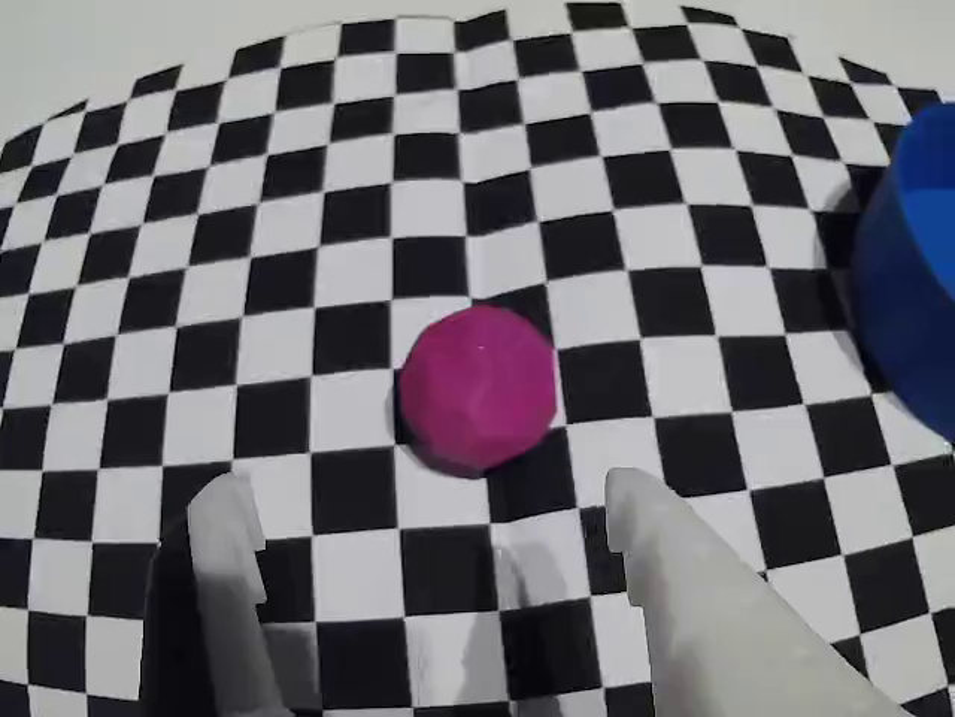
* **the pink ball - width:** 3.5 centimeters
* **depth to the blue box:** 17.5 centimeters
